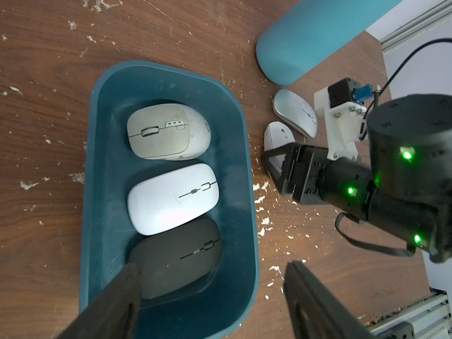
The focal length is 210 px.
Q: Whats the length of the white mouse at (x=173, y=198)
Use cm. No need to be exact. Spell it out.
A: Eleven centimetres
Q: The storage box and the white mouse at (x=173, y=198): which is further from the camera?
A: The white mouse
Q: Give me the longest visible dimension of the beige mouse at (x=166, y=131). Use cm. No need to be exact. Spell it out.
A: Ten centimetres
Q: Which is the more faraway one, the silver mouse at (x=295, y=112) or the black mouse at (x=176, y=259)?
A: The silver mouse
